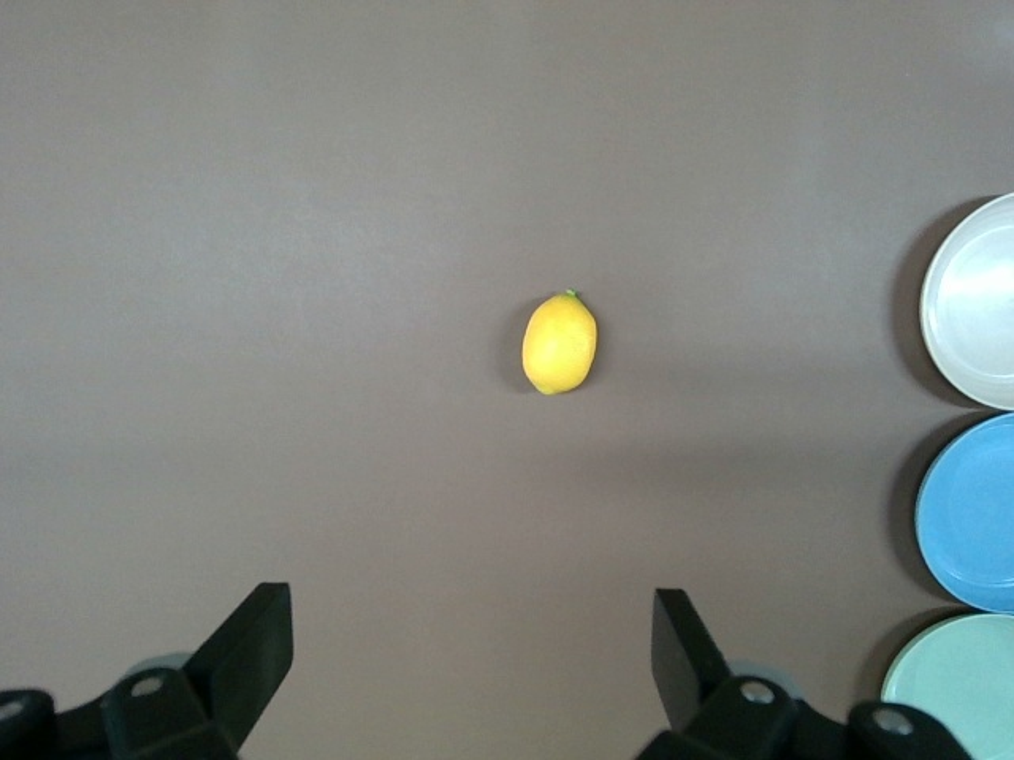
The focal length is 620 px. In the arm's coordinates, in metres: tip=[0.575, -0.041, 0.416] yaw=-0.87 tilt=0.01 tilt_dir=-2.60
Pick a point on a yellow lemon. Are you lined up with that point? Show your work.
Yellow lemon: pixel (561, 342)
Spot straight below the gripper: (502, 410)
Gap right in the image ~ 0.053 m
Gap up in the image ~ 0.064 m
Image right, in the arm's axes = (cos(yaw), sin(yaw)) = (cos(-0.87), sin(-0.87)) = (0.645, -0.764)
Image up, in the arm's axes = (-sin(yaw), cos(yaw)) = (0.764, 0.645)
Move = gap right * image right + gap up * image up = 0.053 * (0.645, -0.764) + 0.064 * (0.764, 0.645) = (0.083, 0.001) m
New position = tip + move = (0.575, -0.041) + (0.083, 0.001) = (0.658, -0.040) m
Distance to move = sqrt(0.083**2 + 0.001**2) = 0.083 m
Lined up (within 0.02 m)? 0.083 >= 0.02, so no
